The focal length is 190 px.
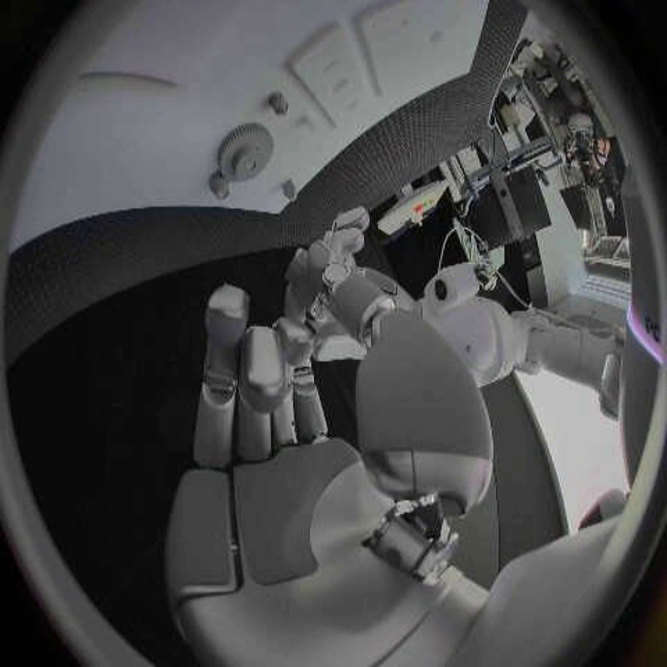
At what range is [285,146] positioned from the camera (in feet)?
0.584

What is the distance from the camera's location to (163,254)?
7.79 inches

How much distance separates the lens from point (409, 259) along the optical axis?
7.537 ft

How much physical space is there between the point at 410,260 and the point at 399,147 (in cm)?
226.7

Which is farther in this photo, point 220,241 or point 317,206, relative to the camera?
point 317,206

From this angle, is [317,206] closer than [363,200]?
Yes

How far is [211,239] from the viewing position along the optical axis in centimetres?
25.9

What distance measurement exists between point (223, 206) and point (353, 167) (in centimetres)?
24.1

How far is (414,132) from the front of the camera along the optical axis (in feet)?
0.835

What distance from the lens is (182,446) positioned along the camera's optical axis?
37.8cm

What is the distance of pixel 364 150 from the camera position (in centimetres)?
26.4

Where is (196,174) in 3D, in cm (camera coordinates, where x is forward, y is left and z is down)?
(13.6, 13.2, -12.8)

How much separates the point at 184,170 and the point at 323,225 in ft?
1.404

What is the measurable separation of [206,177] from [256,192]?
0.087 m

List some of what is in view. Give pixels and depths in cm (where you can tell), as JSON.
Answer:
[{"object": "palm", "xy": [299, 520]}, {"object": "small toothed wheel", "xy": [248, 149], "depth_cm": 13.7}]

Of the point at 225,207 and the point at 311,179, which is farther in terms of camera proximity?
the point at 311,179

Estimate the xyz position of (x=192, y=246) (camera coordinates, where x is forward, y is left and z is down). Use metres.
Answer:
(0.237, 0.212, -0.108)

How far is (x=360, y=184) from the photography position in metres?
0.381
